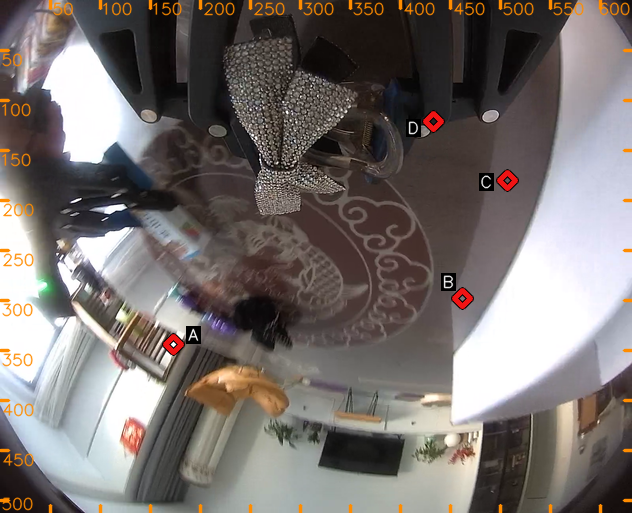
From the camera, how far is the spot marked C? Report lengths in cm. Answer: 12.2 cm
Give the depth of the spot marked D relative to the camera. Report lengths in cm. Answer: 7.0 cm
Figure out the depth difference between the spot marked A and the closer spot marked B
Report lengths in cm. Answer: 176.9 cm
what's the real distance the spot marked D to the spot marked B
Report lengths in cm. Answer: 18.9 cm
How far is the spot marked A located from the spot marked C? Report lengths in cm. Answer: 271.1 cm
